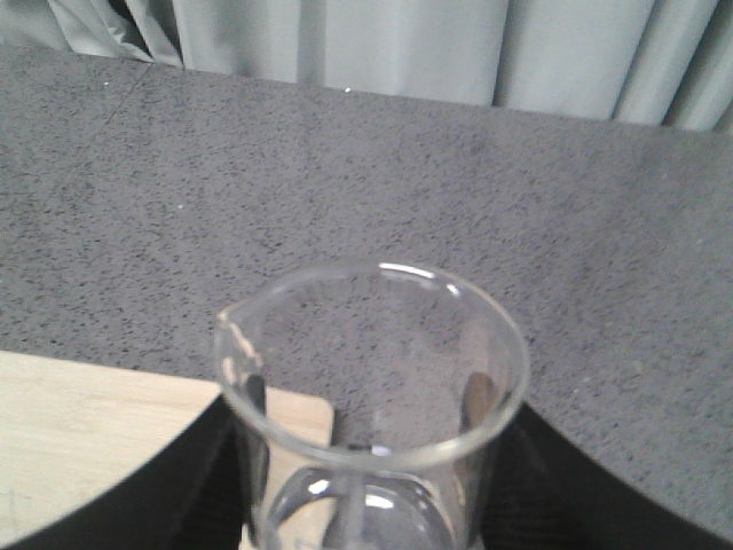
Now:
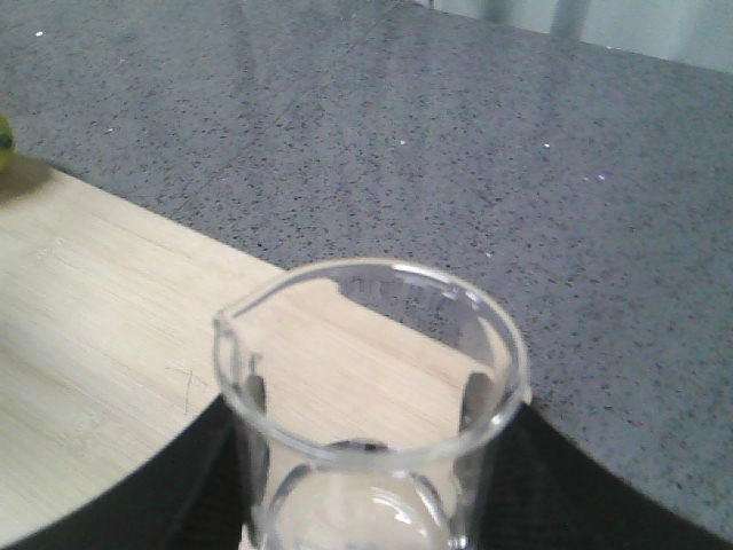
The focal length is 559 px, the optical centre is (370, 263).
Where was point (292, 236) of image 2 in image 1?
[86, 324]
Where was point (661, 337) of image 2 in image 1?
[422, 332]
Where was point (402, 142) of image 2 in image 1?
[180, 206]
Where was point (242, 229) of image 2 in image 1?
[30, 330]
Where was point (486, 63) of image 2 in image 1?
[245, 117]
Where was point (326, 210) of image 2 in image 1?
[117, 289]
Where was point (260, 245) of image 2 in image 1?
[54, 341]
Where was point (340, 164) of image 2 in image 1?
[122, 240]
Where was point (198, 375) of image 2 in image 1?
[19, 492]
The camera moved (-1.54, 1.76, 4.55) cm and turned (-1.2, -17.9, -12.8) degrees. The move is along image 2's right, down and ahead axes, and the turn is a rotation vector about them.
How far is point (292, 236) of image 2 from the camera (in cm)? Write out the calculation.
Same point in image 1: (86, 324)
Lens distortion: small
Without the rotation = (86, 324) rotated by (1.2, 17.9, 12.8) degrees = (276, 267)
Shift in y = 267 - 236 = 31 px
Pixels from centre = 267 - 263 = 4 px
Depth = (focal length × move down - pixels from centre × move ahead) / shift = (559 × 1.76 - 4 × 4.55) / 31 = (983.84 - 18.2) / 31 = 965.64 / 31 = 31.1 cm
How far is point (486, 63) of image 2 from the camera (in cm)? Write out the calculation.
Same point in image 1: (245, 117)
Lens distortion: small
Without the rotation = (245, 117) rotated by (1.2, 17.9, 12.8) degrees = (457, 102)
Shift in y = 102 - 63 = 39 px
Pixels from centre = 102 - 263 = -161 px
Depth = (focal length × move down - pixels from centre × move ahead) / shift = (559 × 1.76 - (-161) × 4.55) / 39 = (983.84 - (-732.55)) / 39 = 1716.39 / 39 = 44.0 cm
